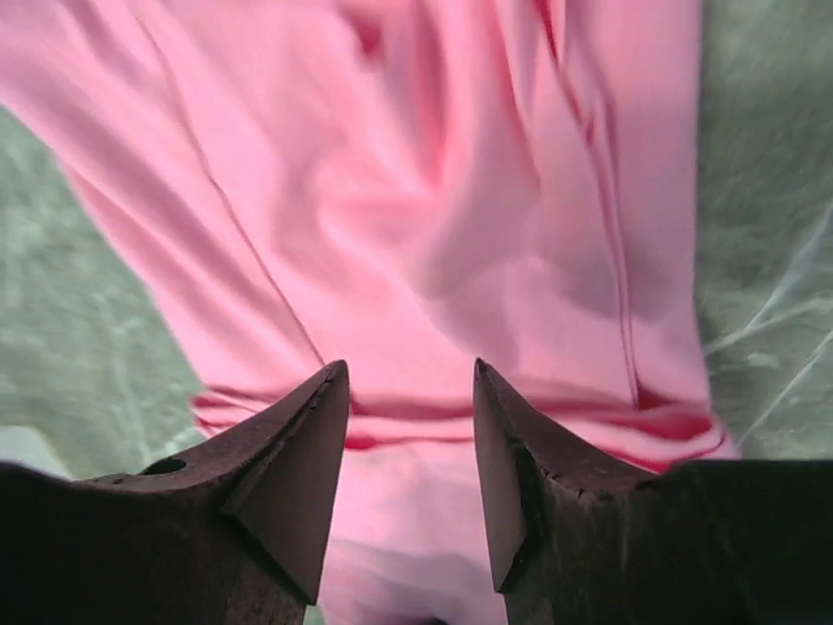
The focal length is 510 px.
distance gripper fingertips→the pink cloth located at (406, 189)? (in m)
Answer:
Around 0.065m
